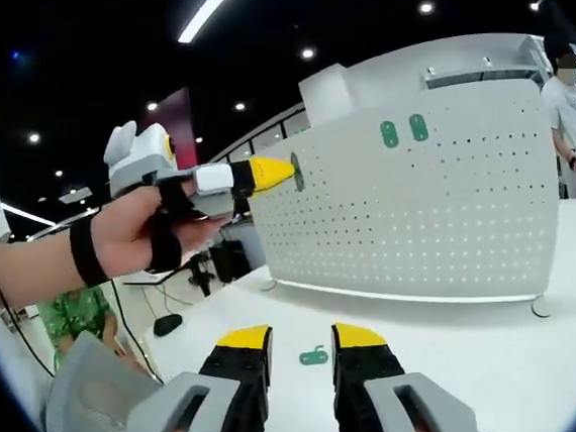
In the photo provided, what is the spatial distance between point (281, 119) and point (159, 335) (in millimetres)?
4298

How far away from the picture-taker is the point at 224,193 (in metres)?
0.182

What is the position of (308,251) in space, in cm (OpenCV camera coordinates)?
(4.9, 8.6, 50.4)

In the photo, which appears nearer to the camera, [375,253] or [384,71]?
[375,253]

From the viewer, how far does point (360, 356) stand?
6.7cm

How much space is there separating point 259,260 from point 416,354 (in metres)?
2.461

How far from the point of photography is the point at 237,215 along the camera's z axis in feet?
9.618

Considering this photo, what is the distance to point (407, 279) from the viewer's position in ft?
1.136

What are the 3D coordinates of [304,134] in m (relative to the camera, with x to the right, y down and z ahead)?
(0.033, -0.169, 0.420)

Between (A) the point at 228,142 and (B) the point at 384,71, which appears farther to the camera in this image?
(A) the point at 228,142

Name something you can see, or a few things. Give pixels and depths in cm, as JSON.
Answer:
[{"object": "loose green hook", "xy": [315, 356], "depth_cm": 27.1}]

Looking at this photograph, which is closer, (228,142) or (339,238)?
(339,238)

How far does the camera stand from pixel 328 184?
41.6 centimetres

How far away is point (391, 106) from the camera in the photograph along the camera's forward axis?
0.286 m

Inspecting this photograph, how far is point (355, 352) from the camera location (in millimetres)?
70

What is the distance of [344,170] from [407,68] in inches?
107.90

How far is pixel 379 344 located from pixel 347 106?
2833 mm

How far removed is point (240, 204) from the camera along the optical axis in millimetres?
2962
